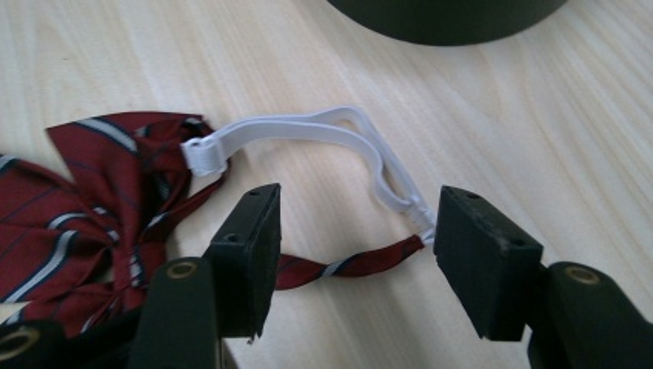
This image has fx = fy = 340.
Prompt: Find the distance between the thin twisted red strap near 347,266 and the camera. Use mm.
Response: 125 millimeters

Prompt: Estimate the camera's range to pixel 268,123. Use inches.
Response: 5.3 inches

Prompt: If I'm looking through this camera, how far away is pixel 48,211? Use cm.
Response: 13.7 centimeters

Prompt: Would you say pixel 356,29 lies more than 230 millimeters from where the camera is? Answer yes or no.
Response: no

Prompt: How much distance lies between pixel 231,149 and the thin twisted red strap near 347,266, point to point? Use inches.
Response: 2.5 inches

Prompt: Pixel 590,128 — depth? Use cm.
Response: 14.4 centimeters

